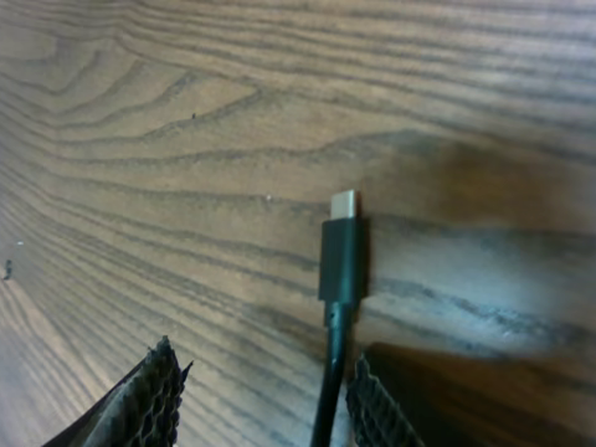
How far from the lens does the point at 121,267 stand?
152mm

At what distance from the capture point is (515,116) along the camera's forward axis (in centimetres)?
8.5

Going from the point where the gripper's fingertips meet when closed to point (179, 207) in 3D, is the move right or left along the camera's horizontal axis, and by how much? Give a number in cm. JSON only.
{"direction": "left", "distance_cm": 3.6}

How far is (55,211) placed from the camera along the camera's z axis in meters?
0.18

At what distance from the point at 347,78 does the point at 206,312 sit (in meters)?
0.08

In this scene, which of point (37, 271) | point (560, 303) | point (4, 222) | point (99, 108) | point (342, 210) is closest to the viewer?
point (560, 303)

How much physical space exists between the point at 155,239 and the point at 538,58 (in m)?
0.12

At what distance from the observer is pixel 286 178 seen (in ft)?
0.38

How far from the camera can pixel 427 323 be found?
93 millimetres

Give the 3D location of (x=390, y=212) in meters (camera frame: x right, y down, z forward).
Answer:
(0.022, -0.003, 0.098)

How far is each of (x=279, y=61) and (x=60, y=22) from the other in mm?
138

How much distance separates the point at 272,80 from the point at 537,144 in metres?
0.07

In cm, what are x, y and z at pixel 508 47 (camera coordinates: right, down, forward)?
(4.4, -3.7, 8.7)

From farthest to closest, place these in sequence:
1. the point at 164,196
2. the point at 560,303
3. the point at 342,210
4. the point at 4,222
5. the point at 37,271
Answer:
the point at 4,222 > the point at 37,271 > the point at 164,196 > the point at 342,210 > the point at 560,303

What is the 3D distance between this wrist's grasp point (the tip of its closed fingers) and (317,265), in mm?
28

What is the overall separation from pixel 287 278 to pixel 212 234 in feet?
0.10

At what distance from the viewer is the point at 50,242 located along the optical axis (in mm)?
181

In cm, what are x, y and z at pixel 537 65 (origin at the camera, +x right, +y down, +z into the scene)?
(4.9, -3.2, 8.4)

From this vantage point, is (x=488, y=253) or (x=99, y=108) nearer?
(x=488, y=253)

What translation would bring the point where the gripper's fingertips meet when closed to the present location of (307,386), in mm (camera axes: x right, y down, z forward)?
(7, 9, 13)

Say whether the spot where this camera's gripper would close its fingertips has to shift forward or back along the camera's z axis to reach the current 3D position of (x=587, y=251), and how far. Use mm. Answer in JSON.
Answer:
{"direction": "back", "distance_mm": 17}

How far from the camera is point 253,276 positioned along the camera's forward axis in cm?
11.8

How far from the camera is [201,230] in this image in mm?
131

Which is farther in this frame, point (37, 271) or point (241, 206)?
point (37, 271)

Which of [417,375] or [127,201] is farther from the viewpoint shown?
[127,201]

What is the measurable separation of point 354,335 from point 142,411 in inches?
2.11

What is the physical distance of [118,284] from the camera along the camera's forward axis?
0.501 ft
